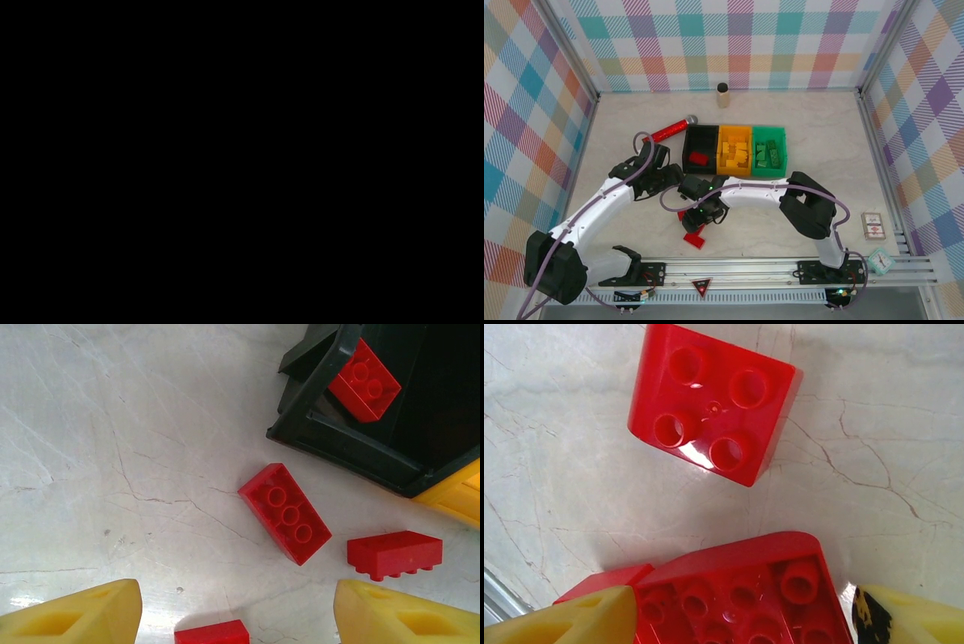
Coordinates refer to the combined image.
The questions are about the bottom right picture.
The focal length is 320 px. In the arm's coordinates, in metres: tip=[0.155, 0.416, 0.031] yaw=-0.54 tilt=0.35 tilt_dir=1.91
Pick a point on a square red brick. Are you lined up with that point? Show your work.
Square red brick: pixel (714, 409)
Spot straight below the gripper: (744, 602)
Gap right in the picture ≈ -0.005 m
Gap up in the picture ≈ 0.055 m
Picture right, in the arm's axes = (cos(yaw), sin(yaw)) = (cos(-0.54), sin(-0.54)) = (0.858, -0.514)
Picture up, in the arm's axes = (-sin(yaw), cos(yaw)) = (0.514, 0.858)
Move = gap right * picture right + gap up * picture up = -0.005 * (0.858, -0.514) + 0.055 * (0.514, 0.858) = (0.024, 0.050) m
New position = tip + move = (0.155, 0.416) + (0.024, 0.050) = (0.179, 0.466) m
Distance to move = sqrt(0.024^2 + 0.050^2) = 0.055 m
Lined up (within 0.02 m)? 0.055 >= 0.02, so no
